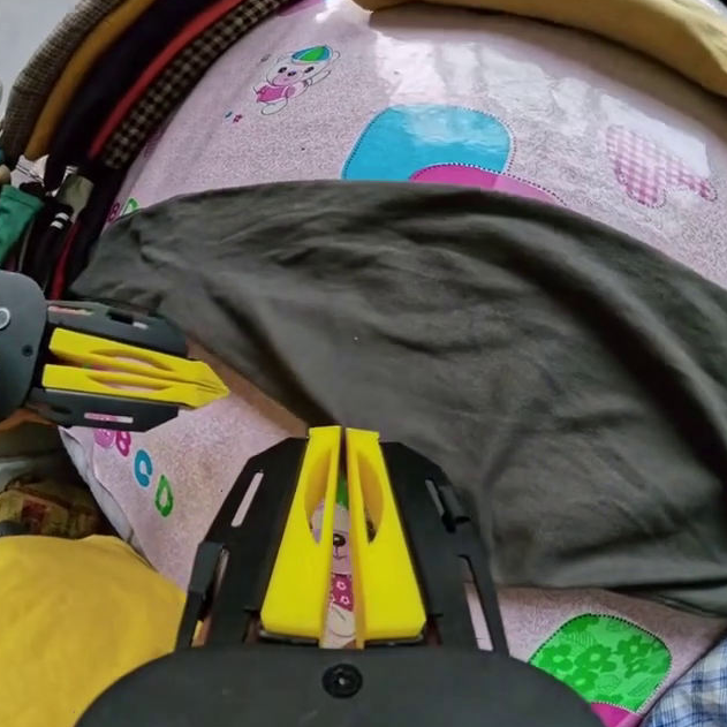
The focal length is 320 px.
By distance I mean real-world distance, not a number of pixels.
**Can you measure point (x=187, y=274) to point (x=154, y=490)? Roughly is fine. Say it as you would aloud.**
Twenty-eight centimetres

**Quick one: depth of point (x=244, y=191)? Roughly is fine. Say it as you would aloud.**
Thirty-four centimetres

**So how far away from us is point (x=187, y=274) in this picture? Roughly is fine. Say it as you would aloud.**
Thirty-five centimetres

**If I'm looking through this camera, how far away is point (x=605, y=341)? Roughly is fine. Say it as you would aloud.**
Twenty centimetres

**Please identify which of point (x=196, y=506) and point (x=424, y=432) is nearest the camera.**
Point (x=424, y=432)

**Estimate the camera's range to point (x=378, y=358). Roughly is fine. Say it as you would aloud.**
Twenty-six centimetres

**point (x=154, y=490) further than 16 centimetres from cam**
Yes

